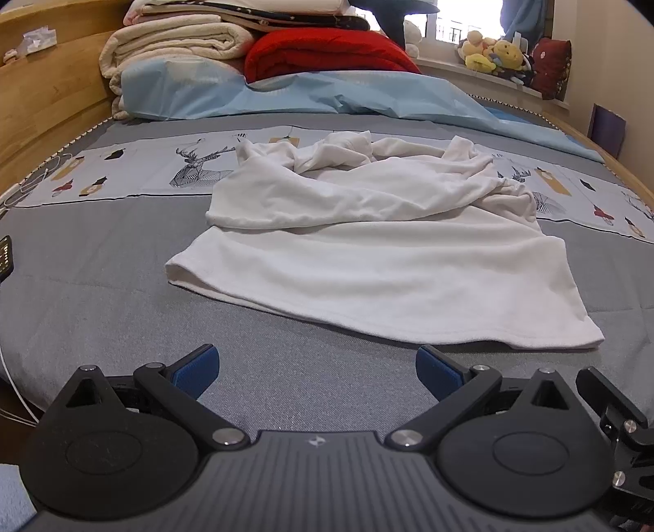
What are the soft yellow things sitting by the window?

stuffed toys

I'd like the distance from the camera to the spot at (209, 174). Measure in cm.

Somewhere near 49 cm.

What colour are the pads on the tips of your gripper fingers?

dark blue

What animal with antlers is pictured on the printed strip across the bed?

a deer

